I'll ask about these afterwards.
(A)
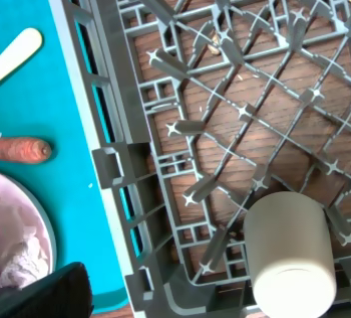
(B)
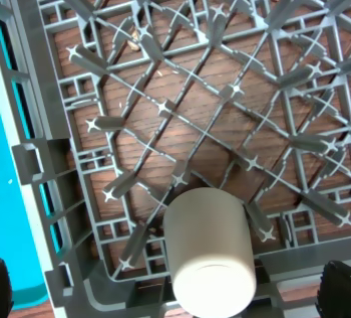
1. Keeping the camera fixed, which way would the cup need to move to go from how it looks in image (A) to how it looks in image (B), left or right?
left
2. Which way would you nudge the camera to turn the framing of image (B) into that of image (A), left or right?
left
